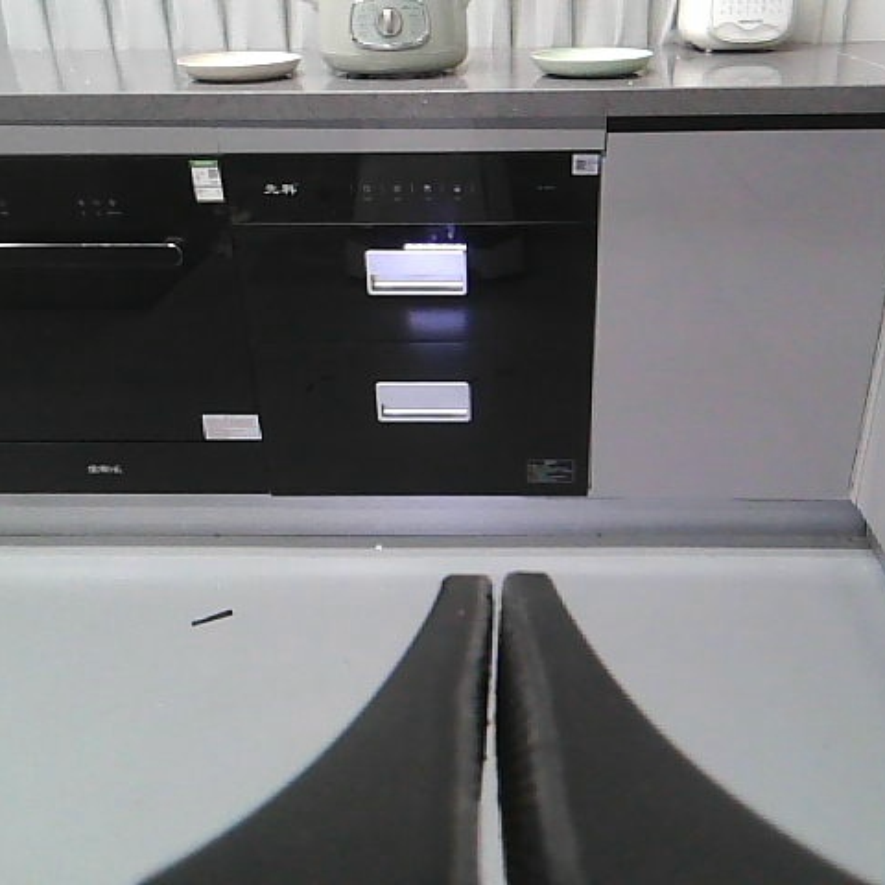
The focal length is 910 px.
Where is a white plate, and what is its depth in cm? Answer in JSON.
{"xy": [614, 59], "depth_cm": 140.8}
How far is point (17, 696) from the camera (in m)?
1.402
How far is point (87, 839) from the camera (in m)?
1.162
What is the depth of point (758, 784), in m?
1.212
